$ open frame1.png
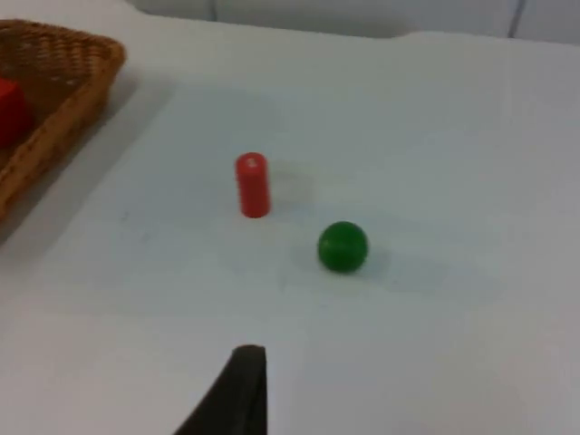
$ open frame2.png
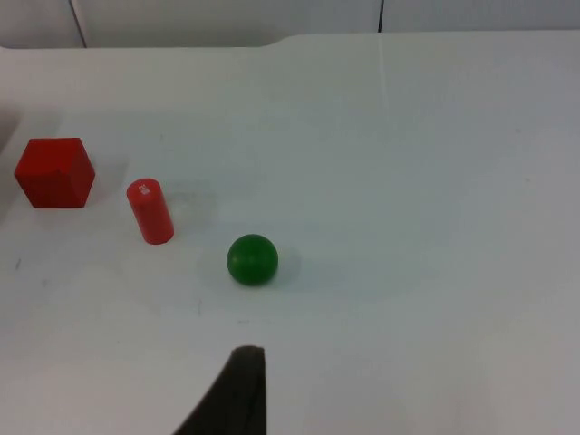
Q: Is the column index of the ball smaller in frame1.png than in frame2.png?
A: No.
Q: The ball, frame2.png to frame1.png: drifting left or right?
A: Right.
